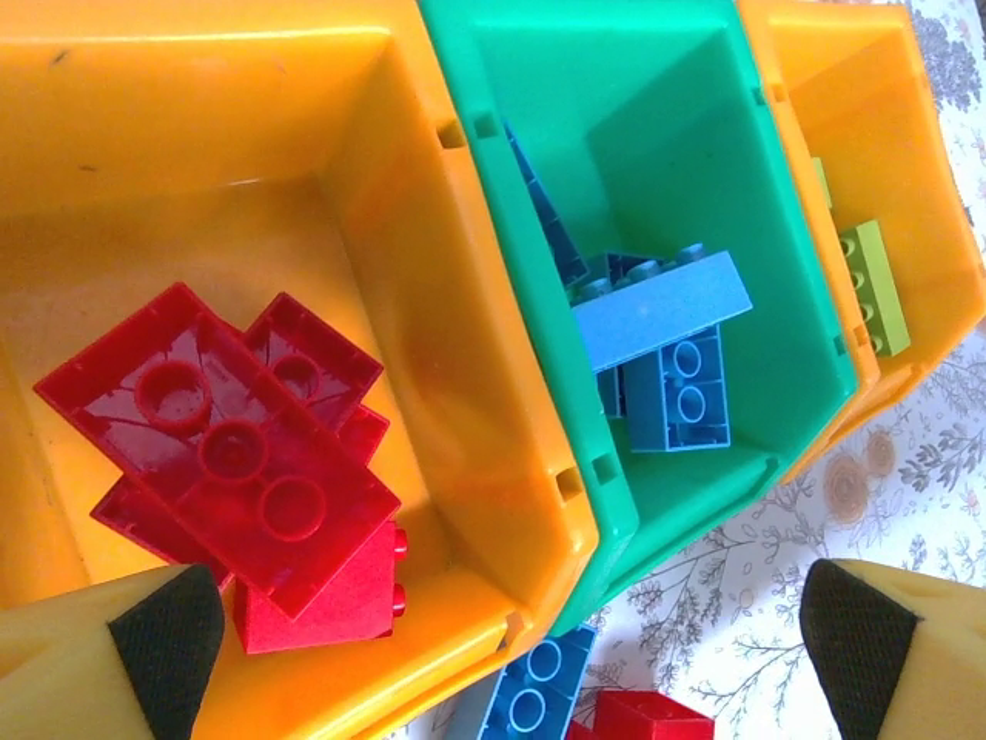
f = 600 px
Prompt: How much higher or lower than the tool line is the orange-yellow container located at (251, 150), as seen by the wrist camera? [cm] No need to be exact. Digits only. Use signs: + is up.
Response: 5

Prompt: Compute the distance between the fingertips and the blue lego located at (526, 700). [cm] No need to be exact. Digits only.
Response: 13

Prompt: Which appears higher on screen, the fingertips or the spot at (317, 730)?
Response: the fingertips

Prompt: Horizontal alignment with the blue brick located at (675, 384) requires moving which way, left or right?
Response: right

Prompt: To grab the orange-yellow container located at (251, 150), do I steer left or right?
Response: left

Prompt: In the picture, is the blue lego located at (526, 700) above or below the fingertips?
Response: below

